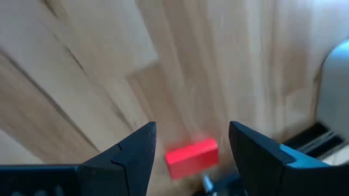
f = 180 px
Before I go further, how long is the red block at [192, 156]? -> 6.1 centimetres
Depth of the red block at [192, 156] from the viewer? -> 19.6 centimetres
